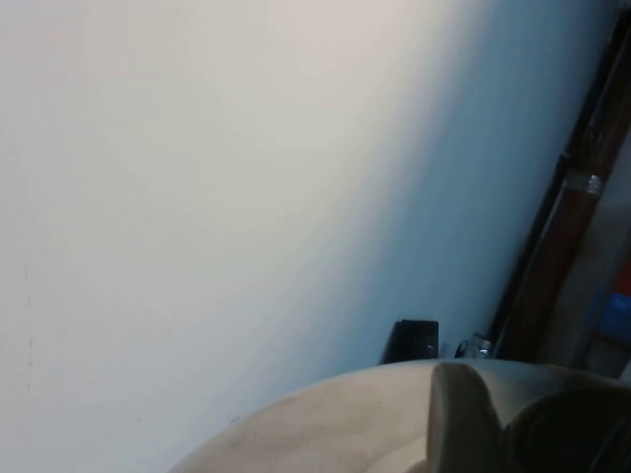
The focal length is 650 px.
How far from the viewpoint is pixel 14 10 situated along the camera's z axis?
38.9cm

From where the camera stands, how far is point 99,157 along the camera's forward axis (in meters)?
0.482

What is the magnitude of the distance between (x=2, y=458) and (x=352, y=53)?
492 mm

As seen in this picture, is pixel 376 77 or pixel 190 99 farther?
pixel 376 77

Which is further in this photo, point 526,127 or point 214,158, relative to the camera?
point 526,127

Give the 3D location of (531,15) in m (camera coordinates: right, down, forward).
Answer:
(0.323, -0.332, 0.994)

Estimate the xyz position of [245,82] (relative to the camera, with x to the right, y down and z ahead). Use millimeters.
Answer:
(-60, -132, 564)

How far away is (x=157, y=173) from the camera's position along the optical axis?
0.529 metres

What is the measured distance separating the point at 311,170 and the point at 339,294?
0.751ft

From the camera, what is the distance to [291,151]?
656 millimetres

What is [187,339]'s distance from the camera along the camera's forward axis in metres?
0.651

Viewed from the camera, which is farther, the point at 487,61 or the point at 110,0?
the point at 487,61

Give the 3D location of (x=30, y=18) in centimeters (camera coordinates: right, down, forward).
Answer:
(-17.1, -13.1, 39.9)

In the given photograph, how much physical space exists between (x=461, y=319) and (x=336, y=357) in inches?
18.65

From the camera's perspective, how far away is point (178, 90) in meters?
0.511

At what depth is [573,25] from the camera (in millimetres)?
1149

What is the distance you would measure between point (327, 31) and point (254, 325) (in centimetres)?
32.5

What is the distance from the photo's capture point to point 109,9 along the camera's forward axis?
17.18 inches

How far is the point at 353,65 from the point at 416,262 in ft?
1.408

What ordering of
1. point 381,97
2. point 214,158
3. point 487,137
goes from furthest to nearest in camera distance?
point 487,137 → point 381,97 → point 214,158

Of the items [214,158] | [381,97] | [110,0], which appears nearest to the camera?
[110,0]

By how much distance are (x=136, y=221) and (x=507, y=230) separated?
96.5cm

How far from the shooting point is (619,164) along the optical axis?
1606 millimetres
